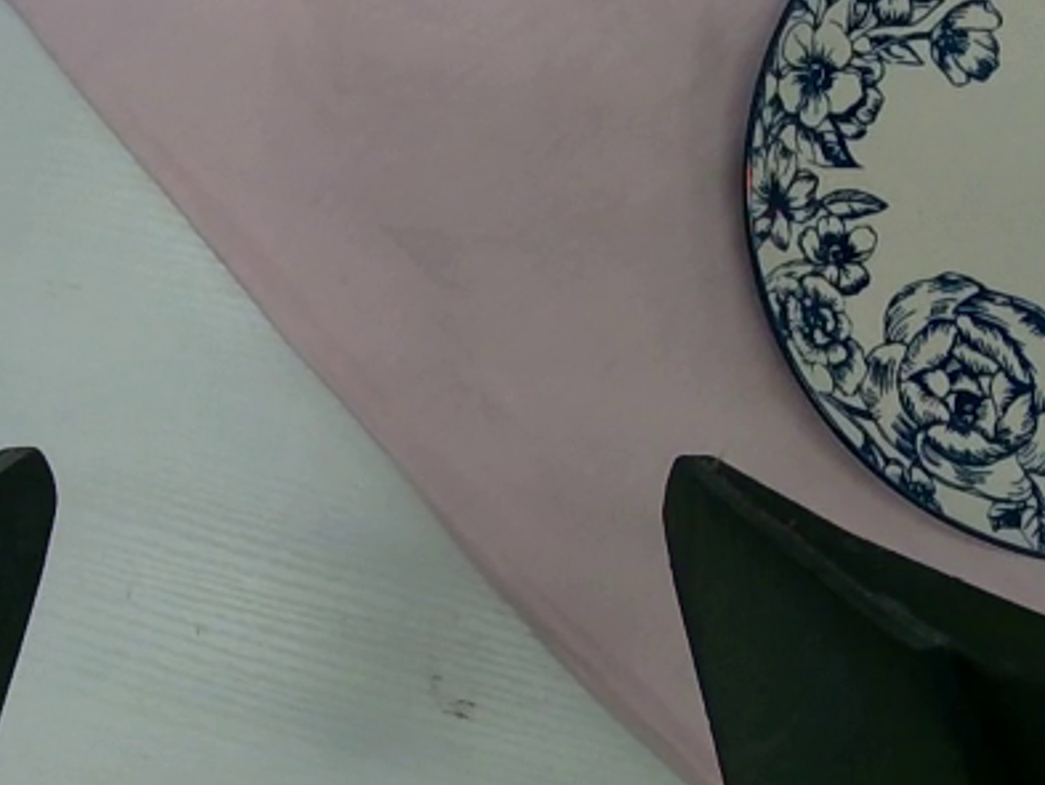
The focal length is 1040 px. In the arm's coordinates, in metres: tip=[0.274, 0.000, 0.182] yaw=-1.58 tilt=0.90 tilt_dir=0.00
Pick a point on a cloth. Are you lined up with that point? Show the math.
Cloth: pixel (354, 46)
Spot straight below the gripper: (386, 422)
Error right in the image ≈ -0.011 m
Error up in the image ≈ 0.113 m
Image right, in the arm's axes = (cos(yaw), sin(yaw)) = (cos(-1.58), sin(-1.58)) = (-0.009, -1.000)
Image up, in the arm's axes = (-sin(yaw), cos(yaw)) = (1.000, -0.009)
Move = error right × image right + error up × image up = -0.011 × (-0.009, -1.000) + 0.113 × (1.000, -0.009) = (0.113, 0.010) m
New position = tip + move = (0.274, 0.000) + (0.113, 0.010) = (0.387, 0.010) m
Length of the move = √(0.113² + 0.010²) = 0.113 m
Lined up (within 0.02 m)? 0.113 ≥ 0.02, so no
